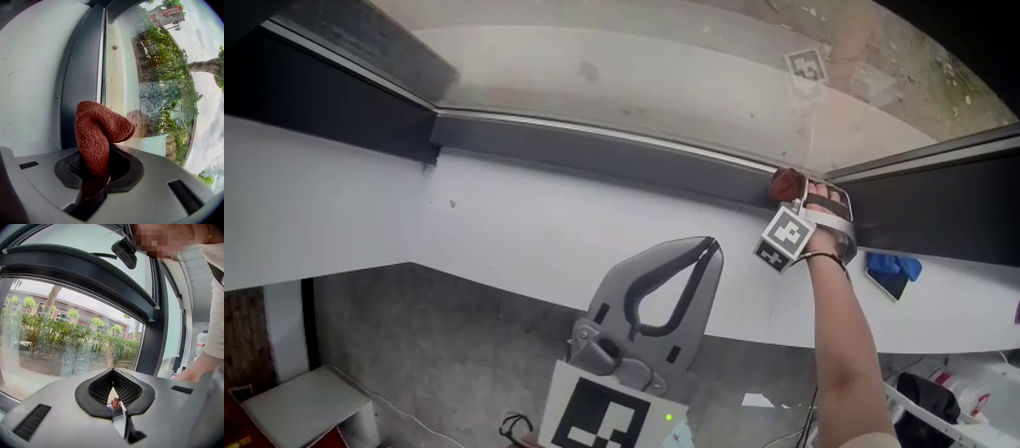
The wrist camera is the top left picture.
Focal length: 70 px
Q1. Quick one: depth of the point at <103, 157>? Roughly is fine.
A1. I'd say 72mm.

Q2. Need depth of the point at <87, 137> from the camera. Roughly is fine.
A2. About 72mm from the camera.

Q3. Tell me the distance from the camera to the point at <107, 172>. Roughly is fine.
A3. Somewhere near 70mm.

